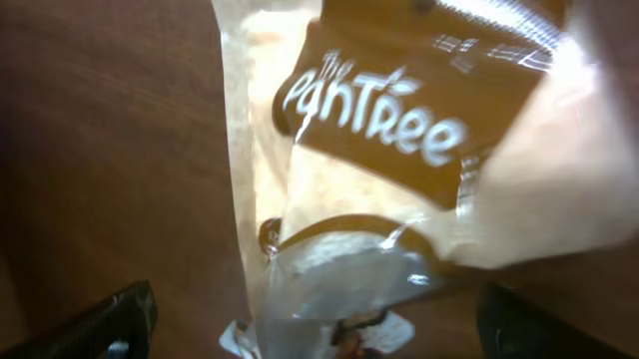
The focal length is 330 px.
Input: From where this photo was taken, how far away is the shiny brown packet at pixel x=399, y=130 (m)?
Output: ~0.077 metres.
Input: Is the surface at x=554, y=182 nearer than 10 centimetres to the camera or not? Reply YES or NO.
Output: YES.
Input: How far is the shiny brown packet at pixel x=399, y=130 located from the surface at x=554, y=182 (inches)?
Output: ~1.3 inches.
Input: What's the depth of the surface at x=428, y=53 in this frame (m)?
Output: ~0.079 metres.
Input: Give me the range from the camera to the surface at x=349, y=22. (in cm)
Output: ~9.3 centimetres.
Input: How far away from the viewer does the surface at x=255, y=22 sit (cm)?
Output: ~12.4 centimetres.
